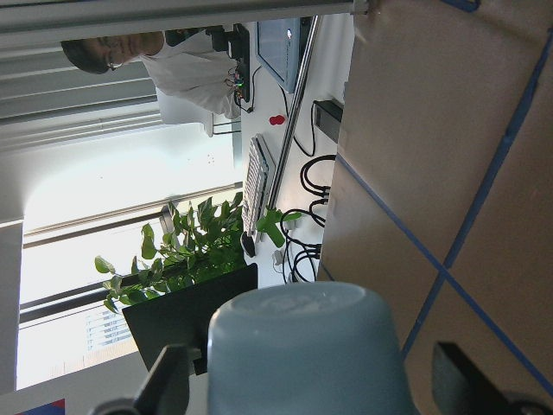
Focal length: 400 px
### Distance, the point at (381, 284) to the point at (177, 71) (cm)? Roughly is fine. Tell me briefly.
Approximately 115 cm.

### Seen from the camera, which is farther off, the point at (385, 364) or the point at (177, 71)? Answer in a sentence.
The point at (177, 71), it's more distant.

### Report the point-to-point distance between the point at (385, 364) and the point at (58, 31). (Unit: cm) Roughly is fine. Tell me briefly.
About 36 cm.

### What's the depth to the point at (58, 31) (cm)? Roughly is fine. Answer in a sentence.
It's about 33 cm away.

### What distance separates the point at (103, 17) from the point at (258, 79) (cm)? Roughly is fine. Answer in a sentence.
It comes to 71 cm.

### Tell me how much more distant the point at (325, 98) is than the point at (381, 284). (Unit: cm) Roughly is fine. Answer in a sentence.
It's 16 cm deeper.

